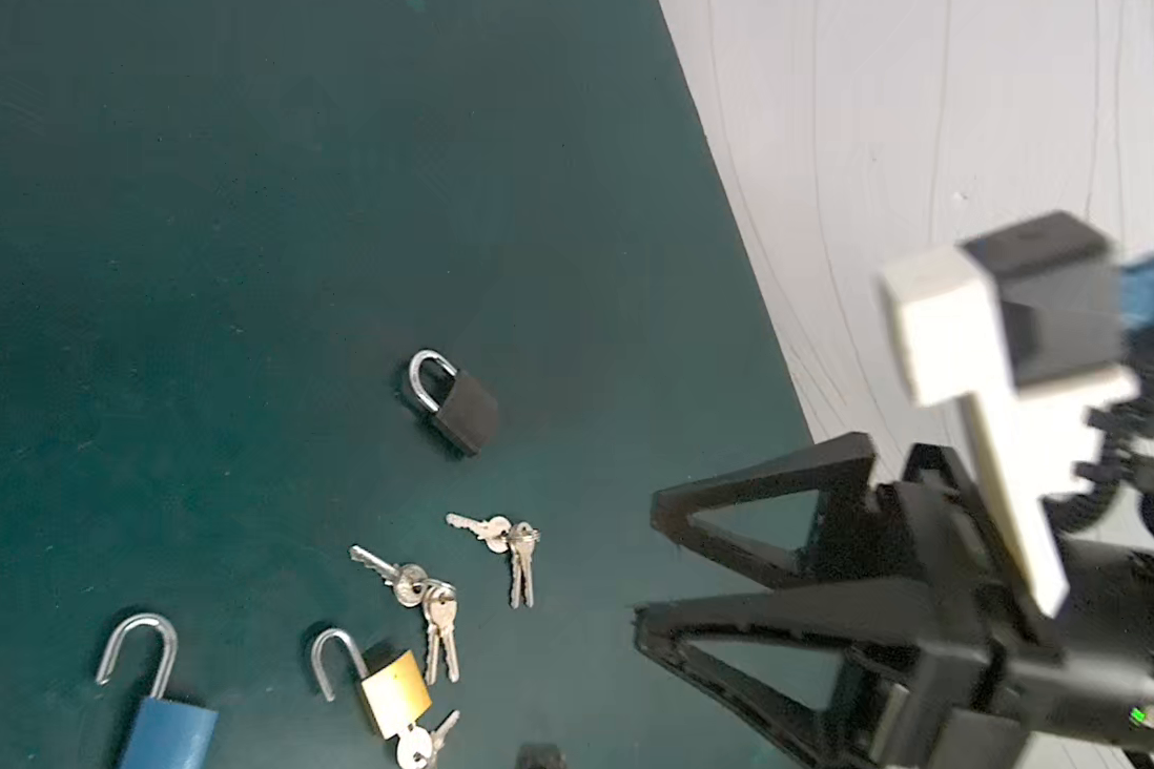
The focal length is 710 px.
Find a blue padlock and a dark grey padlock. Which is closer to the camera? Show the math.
Blue padlock: pixel (173, 729), depth ≈ 22.8 cm
Dark grey padlock: pixel (468, 414), depth ≈ 34.2 cm
Compare the depths: 22.8 < 34.2
Closer: blue padlock
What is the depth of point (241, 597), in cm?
26.2
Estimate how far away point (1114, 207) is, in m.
0.50
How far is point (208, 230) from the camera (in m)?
0.28
